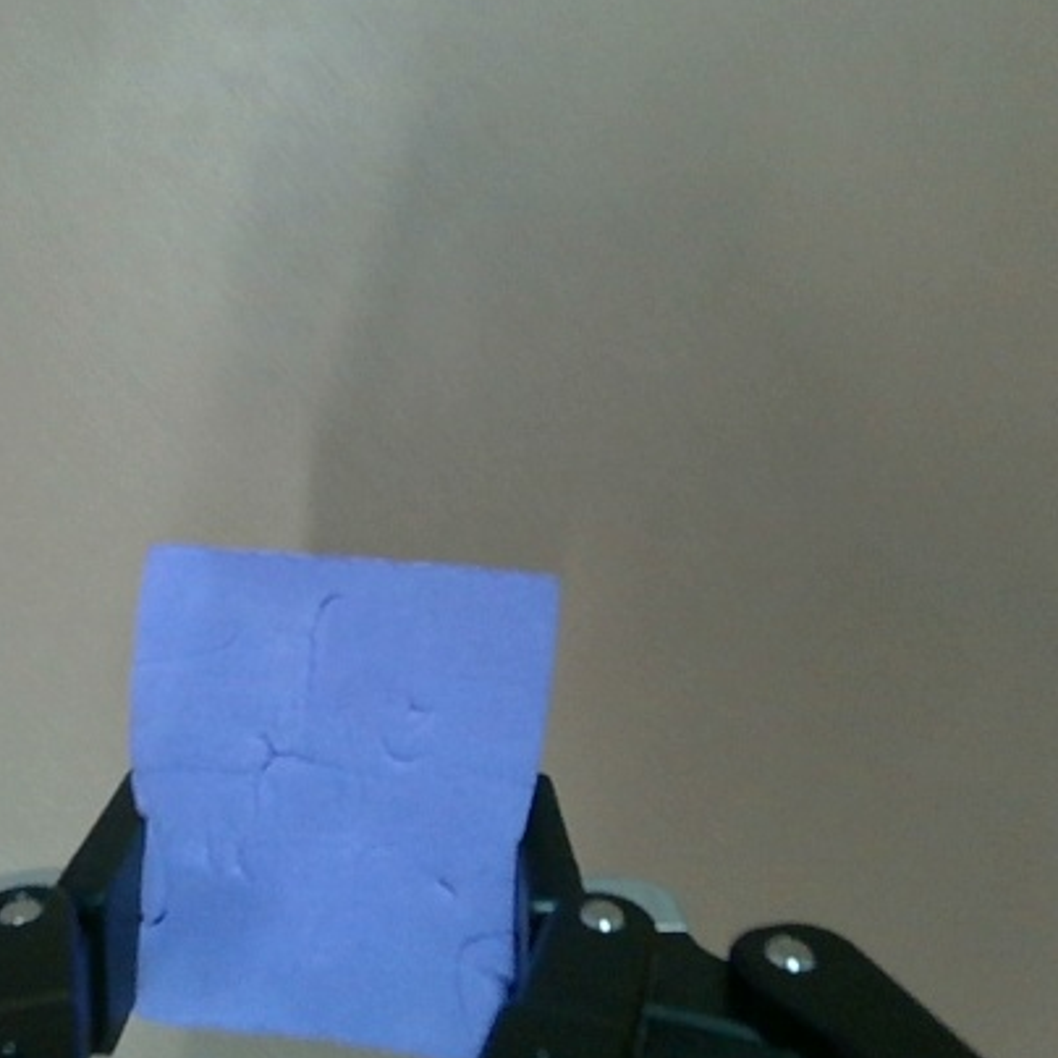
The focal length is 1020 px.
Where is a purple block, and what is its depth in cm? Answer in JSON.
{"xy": [336, 711], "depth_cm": 13.5}
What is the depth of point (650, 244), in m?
0.278
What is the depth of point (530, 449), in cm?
26.8
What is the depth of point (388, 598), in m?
0.138
